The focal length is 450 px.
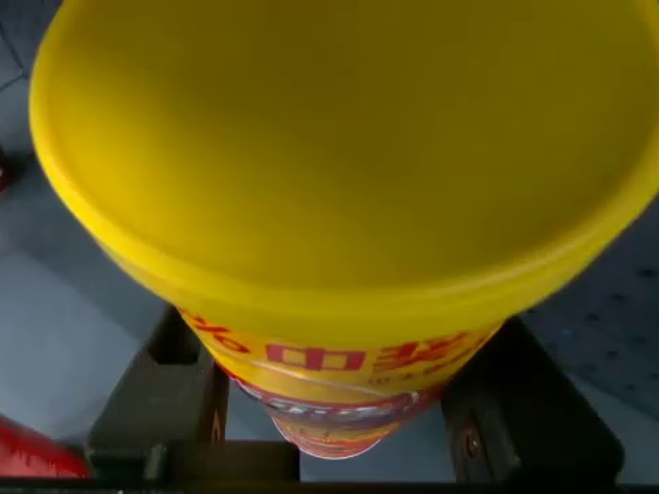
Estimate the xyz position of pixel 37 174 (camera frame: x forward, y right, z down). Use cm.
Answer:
(38.6, -26.4, -6.5)

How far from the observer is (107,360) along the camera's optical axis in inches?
11.47

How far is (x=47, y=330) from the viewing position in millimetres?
300

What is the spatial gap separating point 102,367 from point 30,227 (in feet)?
0.49

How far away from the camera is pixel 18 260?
1.090 ft

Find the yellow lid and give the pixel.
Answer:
(360, 151)

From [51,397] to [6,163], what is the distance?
0.706 feet

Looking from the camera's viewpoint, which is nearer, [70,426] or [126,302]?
[70,426]

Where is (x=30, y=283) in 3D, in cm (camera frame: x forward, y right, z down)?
(32.1, -22.5, 2.8)

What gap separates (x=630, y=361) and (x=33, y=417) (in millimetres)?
369

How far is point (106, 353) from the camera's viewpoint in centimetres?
29.5

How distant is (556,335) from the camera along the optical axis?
310mm

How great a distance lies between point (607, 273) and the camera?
26.3cm

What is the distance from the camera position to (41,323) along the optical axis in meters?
0.30

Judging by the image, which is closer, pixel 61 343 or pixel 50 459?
pixel 50 459

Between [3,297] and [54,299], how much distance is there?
0.04m

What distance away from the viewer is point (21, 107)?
439mm
